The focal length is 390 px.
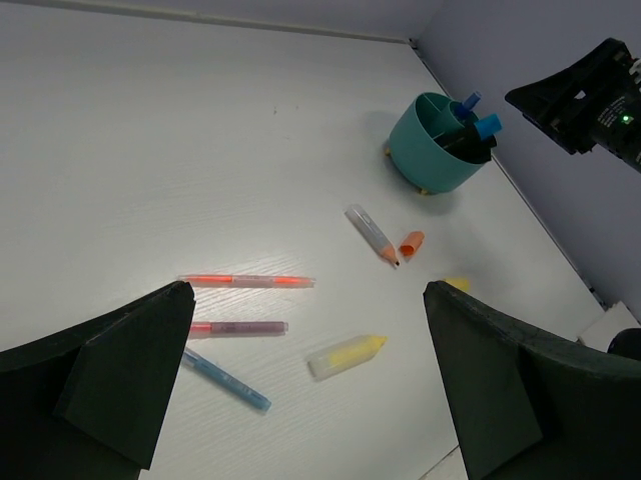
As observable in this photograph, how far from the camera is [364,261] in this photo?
51.3 centimetres

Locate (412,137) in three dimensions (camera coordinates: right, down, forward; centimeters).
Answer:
(13.2, -16.1, 58.0)

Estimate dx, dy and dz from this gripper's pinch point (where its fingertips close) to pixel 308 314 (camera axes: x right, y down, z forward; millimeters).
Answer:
(-10, 61, 290)

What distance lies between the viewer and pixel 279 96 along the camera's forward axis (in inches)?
23.83

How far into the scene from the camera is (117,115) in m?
0.458

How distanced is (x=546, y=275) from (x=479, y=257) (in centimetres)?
15.8

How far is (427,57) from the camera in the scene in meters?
0.955

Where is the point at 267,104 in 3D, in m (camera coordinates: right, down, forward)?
(-0.083, -0.211, 0.584)

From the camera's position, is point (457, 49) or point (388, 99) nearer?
point (388, 99)

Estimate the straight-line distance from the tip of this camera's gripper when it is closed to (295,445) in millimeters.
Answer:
276

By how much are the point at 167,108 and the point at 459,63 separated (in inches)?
27.19

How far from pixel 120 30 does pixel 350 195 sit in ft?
1.267

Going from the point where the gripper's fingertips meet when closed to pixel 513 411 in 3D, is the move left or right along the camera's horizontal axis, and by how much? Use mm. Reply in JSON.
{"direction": "right", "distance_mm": 46}

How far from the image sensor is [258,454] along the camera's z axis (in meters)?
0.347

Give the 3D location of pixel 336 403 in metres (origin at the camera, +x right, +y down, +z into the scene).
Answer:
(0.013, 0.163, 0.402)

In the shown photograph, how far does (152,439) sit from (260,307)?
30.2 cm

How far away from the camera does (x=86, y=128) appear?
43.2 centimetres

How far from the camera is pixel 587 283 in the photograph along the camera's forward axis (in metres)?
0.753

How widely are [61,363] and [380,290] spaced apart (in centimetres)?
44.4

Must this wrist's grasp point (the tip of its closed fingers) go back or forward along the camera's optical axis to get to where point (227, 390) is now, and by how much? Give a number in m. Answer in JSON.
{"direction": "forward", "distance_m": 0.212}

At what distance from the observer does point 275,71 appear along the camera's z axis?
0.633 meters

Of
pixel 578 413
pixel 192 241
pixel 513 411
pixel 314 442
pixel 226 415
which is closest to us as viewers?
pixel 578 413

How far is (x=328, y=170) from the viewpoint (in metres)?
0.568

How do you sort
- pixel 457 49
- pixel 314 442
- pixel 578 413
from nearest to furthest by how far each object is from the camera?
pixel 578 413 → pixel 314 442 → pixel 457 49

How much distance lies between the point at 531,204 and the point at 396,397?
0.595 m

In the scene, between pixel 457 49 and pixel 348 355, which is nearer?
pixel 348 355

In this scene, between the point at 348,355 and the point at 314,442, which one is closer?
the point at 314,442
